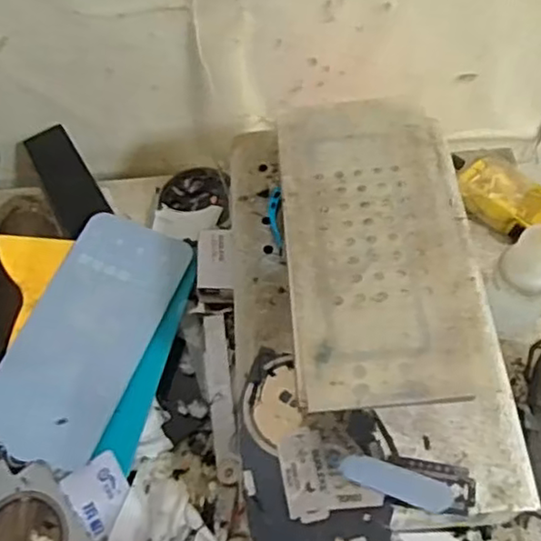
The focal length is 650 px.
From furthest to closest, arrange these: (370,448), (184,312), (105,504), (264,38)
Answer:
(264,38), (184,312), (105,504), (370,448)

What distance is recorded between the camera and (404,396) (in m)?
0.27

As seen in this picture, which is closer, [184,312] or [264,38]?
[184,312]

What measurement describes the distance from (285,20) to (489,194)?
0.621 feet

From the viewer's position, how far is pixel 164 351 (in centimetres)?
41.8

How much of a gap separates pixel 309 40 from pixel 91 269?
0.753ft

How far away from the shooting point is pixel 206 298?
43.7 centimetres

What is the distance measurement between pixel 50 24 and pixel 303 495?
36.4 cm

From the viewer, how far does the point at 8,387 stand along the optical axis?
1.324 ft

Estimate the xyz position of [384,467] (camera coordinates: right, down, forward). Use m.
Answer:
(0.053, 0.091, 0.306)

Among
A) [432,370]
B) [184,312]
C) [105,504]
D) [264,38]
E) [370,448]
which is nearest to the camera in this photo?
[432,370]

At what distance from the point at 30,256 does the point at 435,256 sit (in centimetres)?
27.3

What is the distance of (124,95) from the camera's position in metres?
0.52

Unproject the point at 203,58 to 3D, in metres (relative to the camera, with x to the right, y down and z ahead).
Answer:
(-0.051, -0.160, 0.486)

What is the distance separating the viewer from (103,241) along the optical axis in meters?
0.45

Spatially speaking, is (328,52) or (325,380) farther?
(328,52)

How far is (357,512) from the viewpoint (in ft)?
0.98

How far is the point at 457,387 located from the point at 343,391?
0.156ft

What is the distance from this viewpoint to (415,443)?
1.035 ft

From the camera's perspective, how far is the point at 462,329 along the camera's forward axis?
0.929ft

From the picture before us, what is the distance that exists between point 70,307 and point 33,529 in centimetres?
13.4

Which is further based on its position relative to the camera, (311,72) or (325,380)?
(311,72)

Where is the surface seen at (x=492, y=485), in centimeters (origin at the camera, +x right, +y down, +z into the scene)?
(10.1, 9.8, 30.2)
